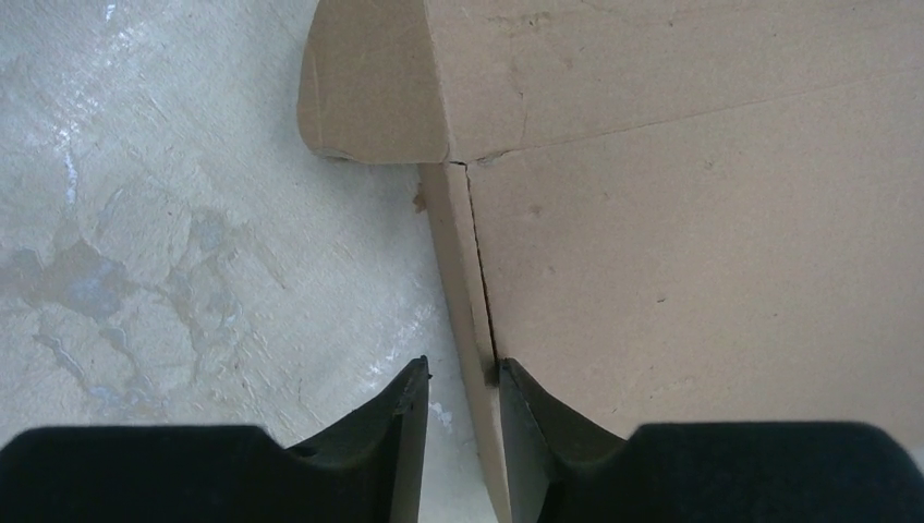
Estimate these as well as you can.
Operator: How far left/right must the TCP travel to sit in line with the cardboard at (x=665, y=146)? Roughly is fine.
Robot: right by 6 centimeters
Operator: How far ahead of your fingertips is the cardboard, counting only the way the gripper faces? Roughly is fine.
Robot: approx. 4 centimeters
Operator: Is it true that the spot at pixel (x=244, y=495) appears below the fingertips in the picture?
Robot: yes
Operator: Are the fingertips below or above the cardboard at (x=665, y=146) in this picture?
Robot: below
